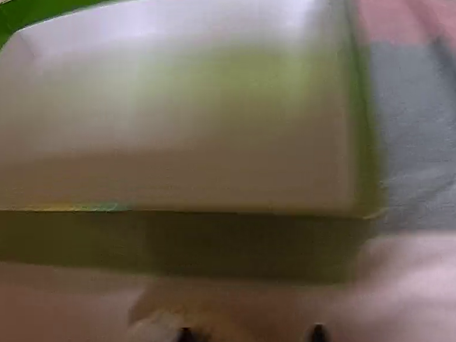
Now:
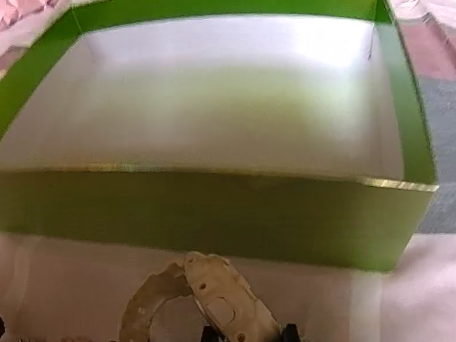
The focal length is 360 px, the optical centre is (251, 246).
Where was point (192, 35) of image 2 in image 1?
[128, 19]
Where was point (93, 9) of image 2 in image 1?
[28, 1]
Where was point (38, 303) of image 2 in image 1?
out of view
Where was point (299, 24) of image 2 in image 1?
out of view
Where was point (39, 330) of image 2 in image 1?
out of view
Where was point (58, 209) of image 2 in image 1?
out of view
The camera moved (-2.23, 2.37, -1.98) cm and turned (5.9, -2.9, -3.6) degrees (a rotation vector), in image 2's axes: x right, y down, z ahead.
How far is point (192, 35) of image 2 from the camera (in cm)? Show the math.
In image 1: (128, 19)
Lens distortion: too large to triangulate
Depth ≈ 27.3 cm
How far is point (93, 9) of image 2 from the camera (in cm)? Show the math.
In image 1: (28, 1)
Lens distortion: too large to triangulate
Depth ≈ 25.0 cm
